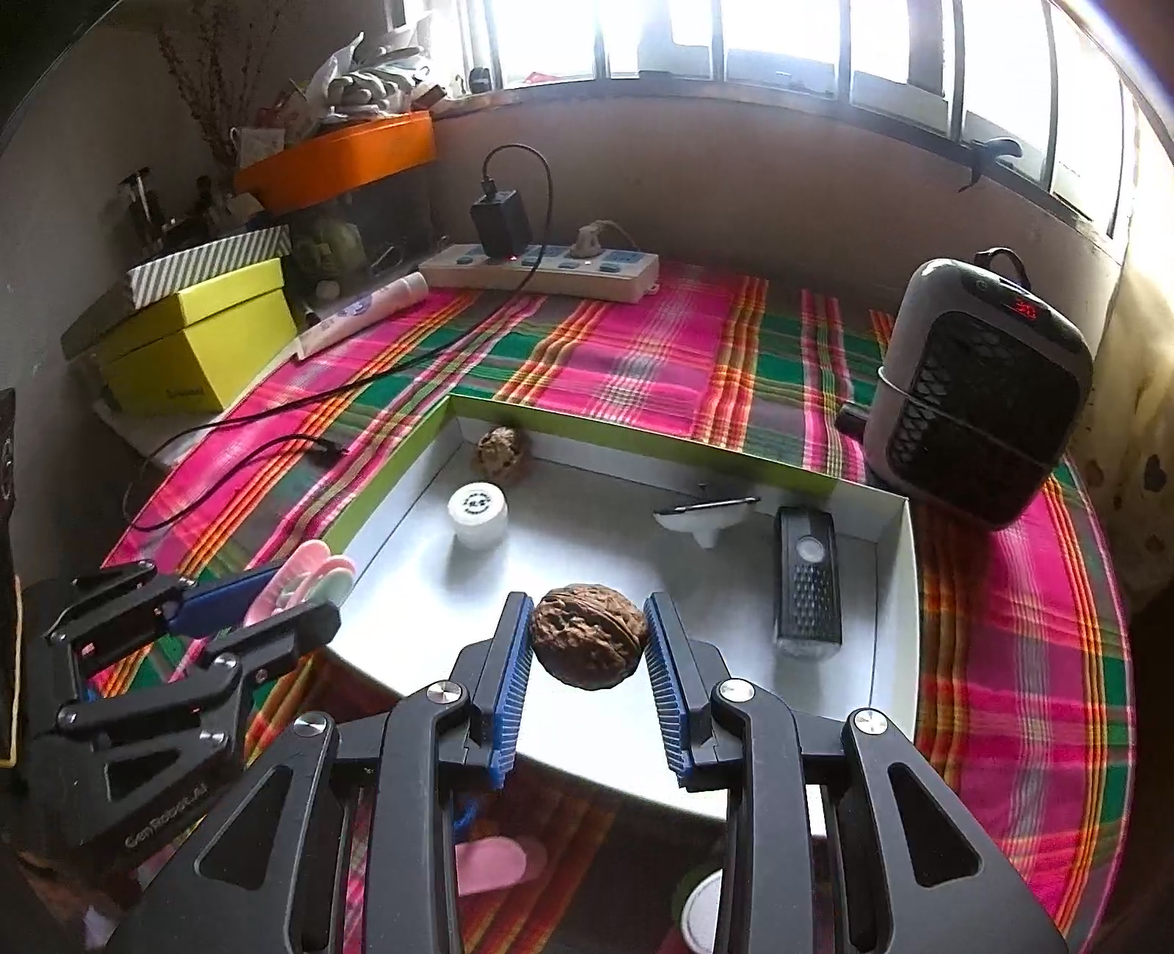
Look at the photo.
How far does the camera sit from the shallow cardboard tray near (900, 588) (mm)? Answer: 151 mm
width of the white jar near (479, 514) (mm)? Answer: 27 mm
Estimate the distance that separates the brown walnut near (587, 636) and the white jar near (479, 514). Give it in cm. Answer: 10.9 cm
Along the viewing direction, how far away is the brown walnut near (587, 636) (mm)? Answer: 102 mm
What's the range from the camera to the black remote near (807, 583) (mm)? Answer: 160 mm
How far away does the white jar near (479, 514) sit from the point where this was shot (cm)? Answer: 19.8 cm
